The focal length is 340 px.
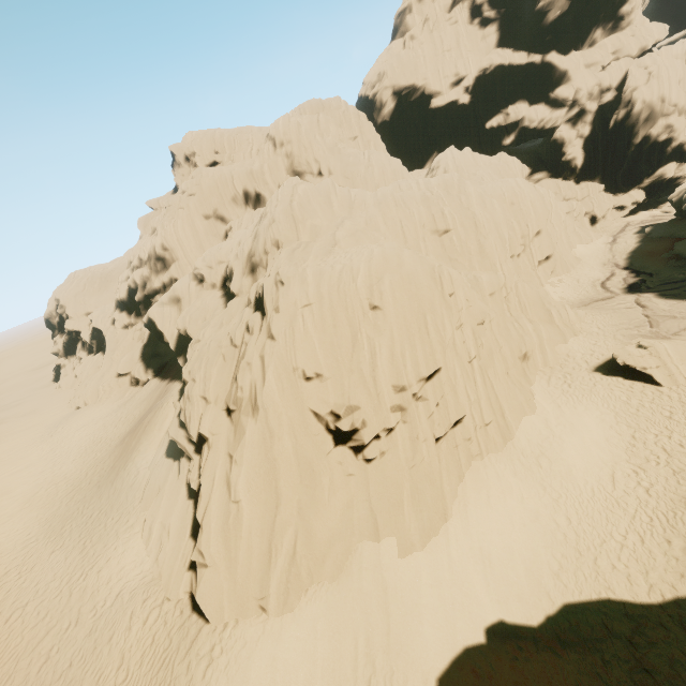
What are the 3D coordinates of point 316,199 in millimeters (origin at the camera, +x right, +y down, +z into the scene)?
(-1921, -10469, 25094)

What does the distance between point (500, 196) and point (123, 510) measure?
1517 inches

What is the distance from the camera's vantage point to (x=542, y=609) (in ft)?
36.7

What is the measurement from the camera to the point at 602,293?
29.0 meters

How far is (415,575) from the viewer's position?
464 inches

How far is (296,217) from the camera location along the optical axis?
69.7 ft

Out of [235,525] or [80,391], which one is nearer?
[235,525]

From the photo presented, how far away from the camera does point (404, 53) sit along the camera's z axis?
49.8 m

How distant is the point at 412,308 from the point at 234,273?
14.3m

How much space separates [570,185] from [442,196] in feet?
82.5

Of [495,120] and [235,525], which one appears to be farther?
[495,120]

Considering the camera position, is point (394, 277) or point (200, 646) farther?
point (394, 277)

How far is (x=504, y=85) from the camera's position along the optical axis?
150 feet

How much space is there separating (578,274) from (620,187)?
70.5 ft

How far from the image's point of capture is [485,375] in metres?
18.4

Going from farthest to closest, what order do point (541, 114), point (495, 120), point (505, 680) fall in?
point (495, 120) > point (541, 114) > point (505, 680)

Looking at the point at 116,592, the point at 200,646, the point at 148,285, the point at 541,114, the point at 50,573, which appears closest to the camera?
the point at 200,646

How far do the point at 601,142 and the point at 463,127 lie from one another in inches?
686

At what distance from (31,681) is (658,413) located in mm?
28450

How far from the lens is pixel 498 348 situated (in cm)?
2047

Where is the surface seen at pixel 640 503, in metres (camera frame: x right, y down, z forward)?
(11.73, 6.32, 13.52)

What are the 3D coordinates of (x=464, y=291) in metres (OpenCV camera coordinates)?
(6.47, -2.76, 18.23)

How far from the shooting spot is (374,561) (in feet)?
39.2
